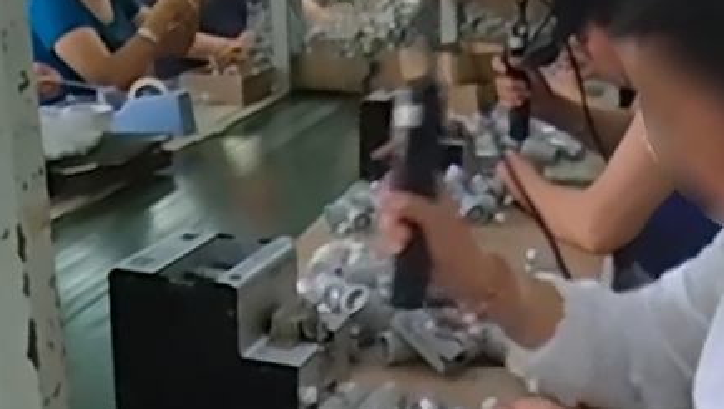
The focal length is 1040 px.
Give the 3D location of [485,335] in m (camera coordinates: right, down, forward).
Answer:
(0.126, 0.133, 1.057)

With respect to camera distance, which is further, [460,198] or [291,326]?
[460,198]

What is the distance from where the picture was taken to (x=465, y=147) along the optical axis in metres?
1.783

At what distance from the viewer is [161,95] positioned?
229.5 cm

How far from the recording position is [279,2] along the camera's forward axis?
2747 mm

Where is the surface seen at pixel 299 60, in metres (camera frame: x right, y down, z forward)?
(-0.172, -0.397, 2.889)

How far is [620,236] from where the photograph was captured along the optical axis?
56.35 inches

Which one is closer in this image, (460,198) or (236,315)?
(236,315)

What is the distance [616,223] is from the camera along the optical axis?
1.401 m

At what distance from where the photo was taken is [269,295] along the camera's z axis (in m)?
0.944

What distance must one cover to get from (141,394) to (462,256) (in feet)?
1.019

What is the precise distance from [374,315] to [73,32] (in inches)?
78.29

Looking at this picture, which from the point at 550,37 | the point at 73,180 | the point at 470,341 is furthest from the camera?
the point at 73,180

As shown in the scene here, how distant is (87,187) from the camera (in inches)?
70.55

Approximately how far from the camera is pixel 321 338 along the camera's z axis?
3.148 feet

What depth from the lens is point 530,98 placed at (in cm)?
174.8

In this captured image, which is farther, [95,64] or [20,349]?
[95,64]

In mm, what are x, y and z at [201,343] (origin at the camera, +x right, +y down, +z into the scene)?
(-139, 120, 913)

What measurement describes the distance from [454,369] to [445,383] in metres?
0.029

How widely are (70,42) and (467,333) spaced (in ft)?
6.755

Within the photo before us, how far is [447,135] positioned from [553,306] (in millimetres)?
875

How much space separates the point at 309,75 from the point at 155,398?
2.040m

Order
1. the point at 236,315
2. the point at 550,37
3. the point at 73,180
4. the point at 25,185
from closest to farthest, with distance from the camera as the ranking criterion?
the point at 25,185 < the point at 236,315 < the point at 550,37 < the point at 73,180
